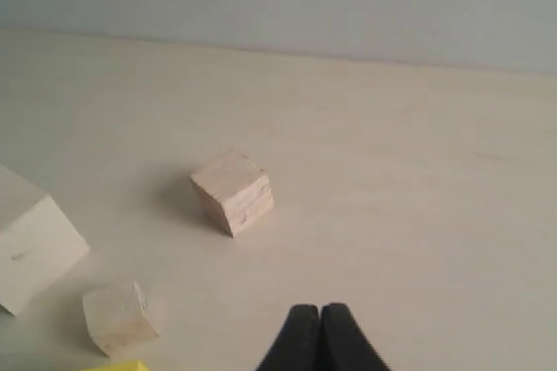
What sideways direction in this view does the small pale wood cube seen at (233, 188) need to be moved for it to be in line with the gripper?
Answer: Right
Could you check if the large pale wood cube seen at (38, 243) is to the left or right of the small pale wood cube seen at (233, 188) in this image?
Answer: Left
